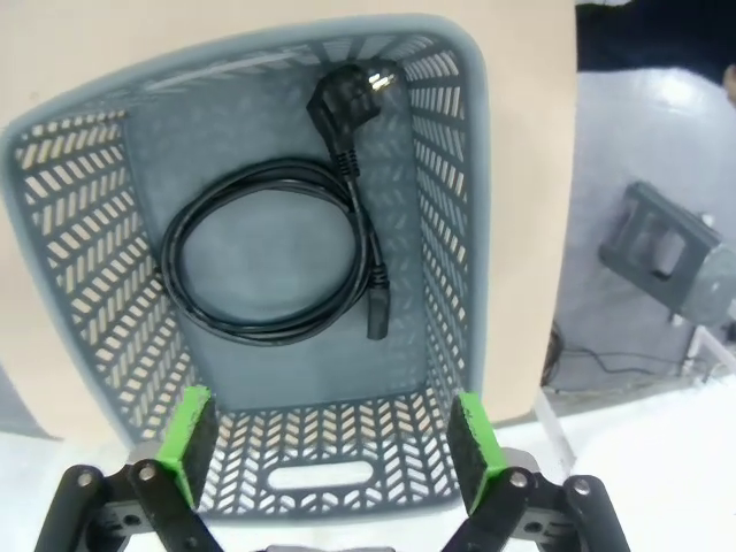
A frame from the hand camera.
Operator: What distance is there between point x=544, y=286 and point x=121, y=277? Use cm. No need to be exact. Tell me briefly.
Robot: My estimate is 32 cm.
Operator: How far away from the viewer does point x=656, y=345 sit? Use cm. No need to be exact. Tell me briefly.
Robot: 150 cm.
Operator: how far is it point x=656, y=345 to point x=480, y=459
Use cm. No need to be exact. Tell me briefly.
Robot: ~186 cm
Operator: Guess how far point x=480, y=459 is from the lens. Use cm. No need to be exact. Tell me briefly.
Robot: Approximately 10 cm.
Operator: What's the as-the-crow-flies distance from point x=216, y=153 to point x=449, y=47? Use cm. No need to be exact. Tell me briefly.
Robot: Estimated: 18 cm.
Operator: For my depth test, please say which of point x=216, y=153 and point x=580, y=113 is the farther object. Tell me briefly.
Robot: Point x=580, y=113 is further.
